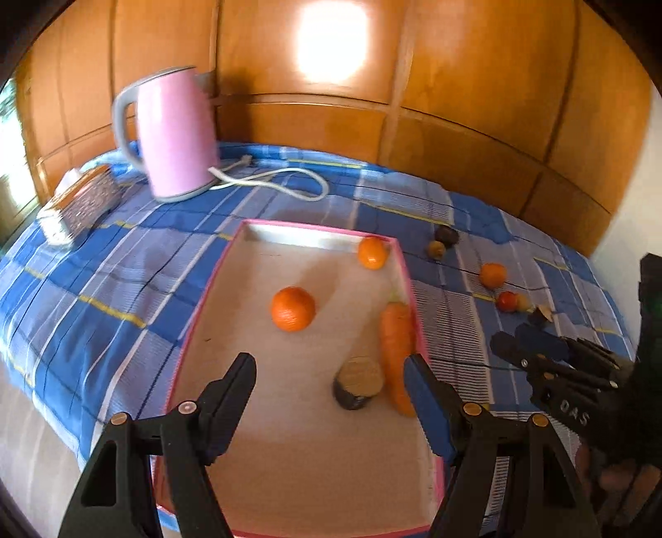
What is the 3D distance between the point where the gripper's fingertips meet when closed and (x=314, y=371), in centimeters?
8.1

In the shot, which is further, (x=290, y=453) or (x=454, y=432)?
(x=290, y=453)

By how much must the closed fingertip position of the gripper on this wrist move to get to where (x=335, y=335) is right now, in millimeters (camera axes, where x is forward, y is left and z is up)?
(100, -6, -8)

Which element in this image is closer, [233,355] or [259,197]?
[233,355]

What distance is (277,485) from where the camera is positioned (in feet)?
0.448

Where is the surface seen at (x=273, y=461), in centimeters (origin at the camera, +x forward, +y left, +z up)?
(14.8, 4.0, -12.4)

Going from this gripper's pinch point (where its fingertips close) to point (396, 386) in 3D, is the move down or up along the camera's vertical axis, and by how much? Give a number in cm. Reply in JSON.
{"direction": "down", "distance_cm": 4.2}

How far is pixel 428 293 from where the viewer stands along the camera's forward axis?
0.940ft

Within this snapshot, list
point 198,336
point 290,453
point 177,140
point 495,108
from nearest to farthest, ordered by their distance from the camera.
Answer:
point 290,453 < point 198,336 < point 177,140 < point 495,108

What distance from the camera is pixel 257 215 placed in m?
0.356

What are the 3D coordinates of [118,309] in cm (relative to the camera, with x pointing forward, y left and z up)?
(21.6, 23.9, -2.4)

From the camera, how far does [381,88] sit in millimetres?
377

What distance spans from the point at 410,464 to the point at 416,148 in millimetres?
540

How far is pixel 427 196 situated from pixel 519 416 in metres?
0.404

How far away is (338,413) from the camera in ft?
0.593

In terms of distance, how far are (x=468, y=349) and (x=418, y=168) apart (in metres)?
0.415

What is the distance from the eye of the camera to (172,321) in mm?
218

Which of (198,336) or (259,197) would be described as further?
(259,197)

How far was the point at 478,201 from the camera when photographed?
46.6 centimetres

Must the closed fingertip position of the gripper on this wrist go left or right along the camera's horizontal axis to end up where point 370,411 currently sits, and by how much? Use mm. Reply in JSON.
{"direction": "right", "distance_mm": 33}

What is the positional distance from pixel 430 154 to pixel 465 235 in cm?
20.6

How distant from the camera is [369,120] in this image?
1.417 feet

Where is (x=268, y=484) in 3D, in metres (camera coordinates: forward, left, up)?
(0.136, 0.042, -0.137)

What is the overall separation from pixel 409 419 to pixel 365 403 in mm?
44

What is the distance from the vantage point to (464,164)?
1.491 feet

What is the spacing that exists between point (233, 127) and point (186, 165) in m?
0.197

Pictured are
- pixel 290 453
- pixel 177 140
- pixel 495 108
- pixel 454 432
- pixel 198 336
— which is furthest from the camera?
pixel 495 108
